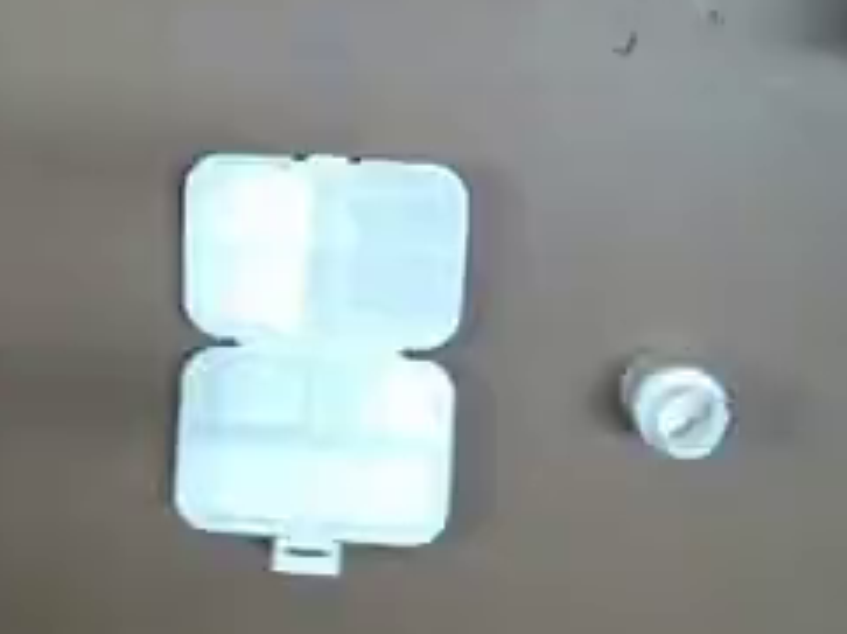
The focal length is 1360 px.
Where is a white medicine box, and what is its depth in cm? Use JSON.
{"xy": [323, 264], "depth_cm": 53.6}
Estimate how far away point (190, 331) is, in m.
0.562
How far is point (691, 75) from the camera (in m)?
0.526
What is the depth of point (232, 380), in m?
0.550
